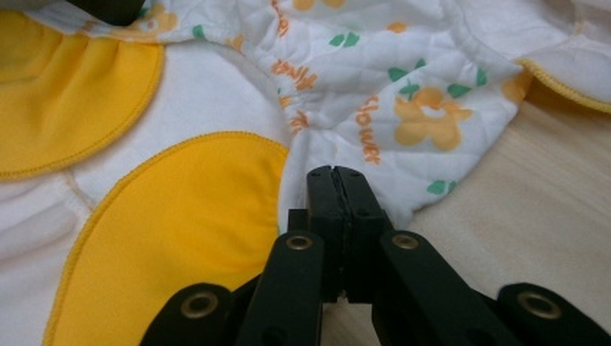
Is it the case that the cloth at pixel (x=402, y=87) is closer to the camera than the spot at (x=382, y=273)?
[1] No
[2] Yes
1
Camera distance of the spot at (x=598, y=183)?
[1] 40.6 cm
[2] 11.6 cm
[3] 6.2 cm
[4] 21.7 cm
2
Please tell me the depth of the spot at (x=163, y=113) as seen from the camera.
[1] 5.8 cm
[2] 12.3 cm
2
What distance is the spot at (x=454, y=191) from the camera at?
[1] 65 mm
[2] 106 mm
2
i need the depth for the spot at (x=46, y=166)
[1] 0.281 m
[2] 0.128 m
2
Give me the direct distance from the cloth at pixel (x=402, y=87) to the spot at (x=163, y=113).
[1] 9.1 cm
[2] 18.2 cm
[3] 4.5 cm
1
